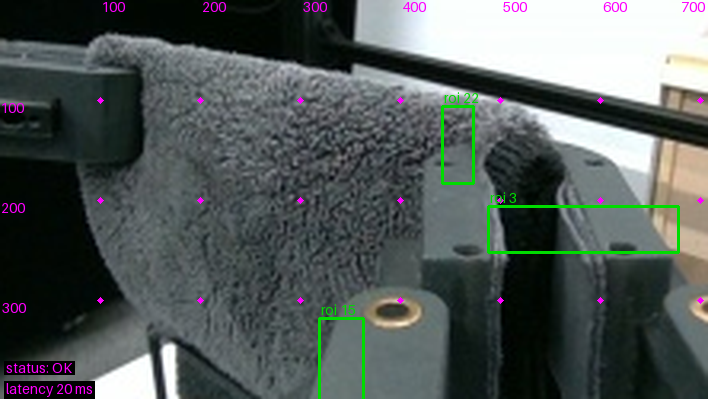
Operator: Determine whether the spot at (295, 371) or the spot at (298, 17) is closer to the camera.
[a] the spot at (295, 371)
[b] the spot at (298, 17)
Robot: a
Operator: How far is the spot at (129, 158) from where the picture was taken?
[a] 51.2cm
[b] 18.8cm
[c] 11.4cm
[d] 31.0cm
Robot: b
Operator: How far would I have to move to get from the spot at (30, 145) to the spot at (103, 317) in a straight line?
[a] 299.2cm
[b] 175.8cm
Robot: b
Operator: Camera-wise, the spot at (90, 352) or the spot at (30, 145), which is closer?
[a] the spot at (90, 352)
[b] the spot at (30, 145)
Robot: b
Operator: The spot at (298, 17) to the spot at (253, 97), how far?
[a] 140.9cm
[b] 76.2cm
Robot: a
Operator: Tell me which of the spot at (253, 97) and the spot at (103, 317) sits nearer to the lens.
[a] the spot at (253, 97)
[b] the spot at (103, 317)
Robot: a
